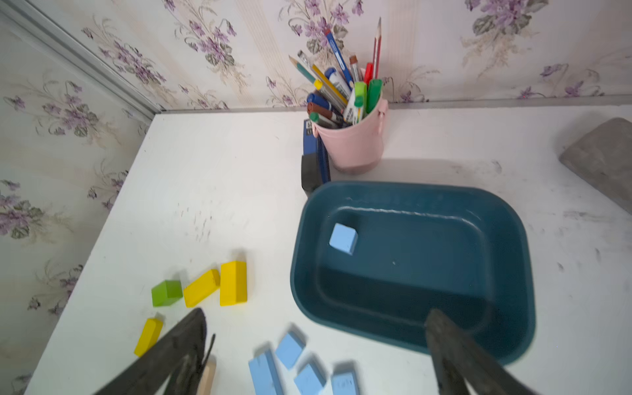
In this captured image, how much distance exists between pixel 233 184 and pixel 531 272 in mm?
439

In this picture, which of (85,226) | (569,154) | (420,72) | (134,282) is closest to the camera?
(569,154)

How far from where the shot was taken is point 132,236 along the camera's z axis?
1.523 ft

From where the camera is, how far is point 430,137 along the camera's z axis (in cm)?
35.6

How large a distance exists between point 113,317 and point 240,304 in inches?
10.55

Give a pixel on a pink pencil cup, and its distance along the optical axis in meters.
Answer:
(352, 143), 0.295 meters

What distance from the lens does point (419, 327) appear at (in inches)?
10.65

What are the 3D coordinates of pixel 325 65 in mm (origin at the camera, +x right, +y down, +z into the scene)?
(15, -211, 384)

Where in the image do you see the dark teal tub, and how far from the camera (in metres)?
(513,273), 0.229 metres

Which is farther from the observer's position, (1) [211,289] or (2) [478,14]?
(1) [211,289]

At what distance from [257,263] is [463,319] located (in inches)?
11.44

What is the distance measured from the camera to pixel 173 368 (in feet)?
0.252

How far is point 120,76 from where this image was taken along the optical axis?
527mm

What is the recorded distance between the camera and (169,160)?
0.512 m

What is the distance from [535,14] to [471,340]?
389 millimetres

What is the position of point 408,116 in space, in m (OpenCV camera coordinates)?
(0.158, -0.127, 0.380)

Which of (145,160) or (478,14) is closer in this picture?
(478,14)

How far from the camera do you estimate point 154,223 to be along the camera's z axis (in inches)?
18.00

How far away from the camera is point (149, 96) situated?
57.3 centimetres
